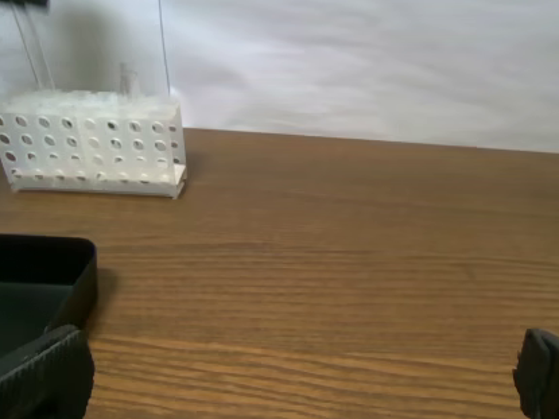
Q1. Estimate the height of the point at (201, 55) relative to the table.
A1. 0.101m

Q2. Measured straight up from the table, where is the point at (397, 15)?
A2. 0.165m

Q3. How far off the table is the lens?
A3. 0.252m

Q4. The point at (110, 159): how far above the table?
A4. 0.040m

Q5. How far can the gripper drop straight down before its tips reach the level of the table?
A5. 0.172m

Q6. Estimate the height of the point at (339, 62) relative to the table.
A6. 0.104m

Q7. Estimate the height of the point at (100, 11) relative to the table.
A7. 0.148m

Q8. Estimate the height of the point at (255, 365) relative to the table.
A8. 0.000m

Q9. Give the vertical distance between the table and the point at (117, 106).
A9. 0.091m

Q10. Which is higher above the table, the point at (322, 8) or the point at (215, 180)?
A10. the point at (322, 8)

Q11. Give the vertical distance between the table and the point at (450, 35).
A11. 0.147m

